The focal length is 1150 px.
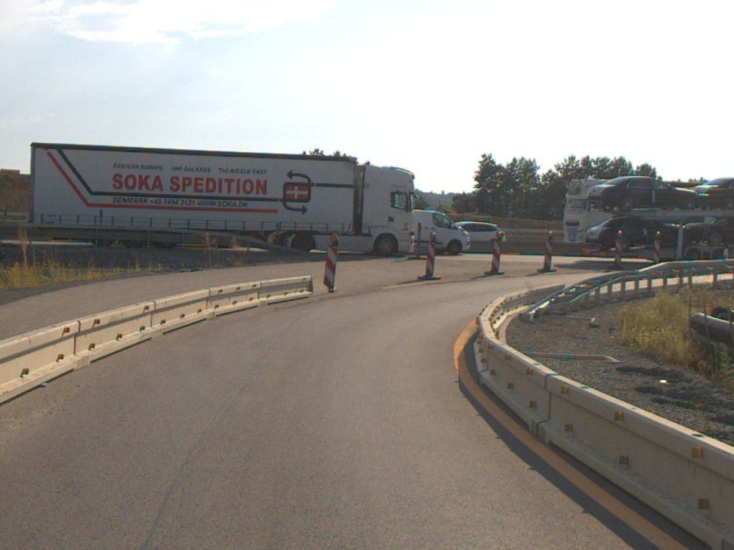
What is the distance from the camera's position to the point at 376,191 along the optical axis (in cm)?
5025

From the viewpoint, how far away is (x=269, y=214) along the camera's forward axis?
48.7 meters

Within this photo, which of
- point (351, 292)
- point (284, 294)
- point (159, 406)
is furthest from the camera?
point (351, 292)

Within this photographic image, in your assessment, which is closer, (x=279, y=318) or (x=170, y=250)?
(x=279, y=318)

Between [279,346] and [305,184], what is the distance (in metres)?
32.9

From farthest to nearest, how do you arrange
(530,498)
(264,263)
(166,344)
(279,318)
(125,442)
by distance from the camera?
1. (264,263)
2. (279,318)
3. (166,344)
4. (125,442)
5. (530,498)

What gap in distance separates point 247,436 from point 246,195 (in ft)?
131

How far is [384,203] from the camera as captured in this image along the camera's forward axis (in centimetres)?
5040

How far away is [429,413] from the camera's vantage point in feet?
35.4

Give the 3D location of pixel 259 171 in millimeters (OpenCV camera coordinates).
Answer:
(-4564, -4177, 48511)

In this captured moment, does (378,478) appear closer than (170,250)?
Yes

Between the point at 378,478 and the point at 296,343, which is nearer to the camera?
the point at 378,478

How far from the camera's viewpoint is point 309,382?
12697mm

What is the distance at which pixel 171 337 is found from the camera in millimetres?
16864

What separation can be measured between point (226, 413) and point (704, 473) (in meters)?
4.61

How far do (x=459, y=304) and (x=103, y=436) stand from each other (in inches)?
828

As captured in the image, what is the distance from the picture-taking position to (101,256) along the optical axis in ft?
134

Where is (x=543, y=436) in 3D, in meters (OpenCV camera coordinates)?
(1.44, 1.26, 9.68)

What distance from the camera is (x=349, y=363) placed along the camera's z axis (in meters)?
14.9

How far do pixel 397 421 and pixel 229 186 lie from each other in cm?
3862

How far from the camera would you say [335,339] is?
1819 cm

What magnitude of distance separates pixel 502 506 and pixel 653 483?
3.01 ft

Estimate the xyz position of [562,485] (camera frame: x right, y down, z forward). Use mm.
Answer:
(1256, 1294, 7631)
